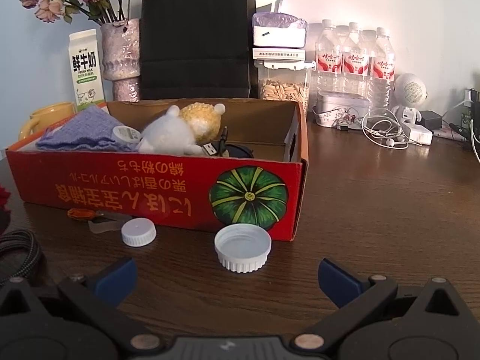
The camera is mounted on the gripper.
Q: Any idea how wide the white ribbed bottle cap at (x=243, y=245) is in cm? Just the number.
A: 3.9
Q: Any idea how far the white ribbed bottle cap at (x=243, y=245) is from the smaller white cap at (x=139, y=232) in cm? Just the number.
A: 8.7
Q: Find the depth of the box at (x=195, y=193). Report lengths in cm. Just the number.
A: 21.6
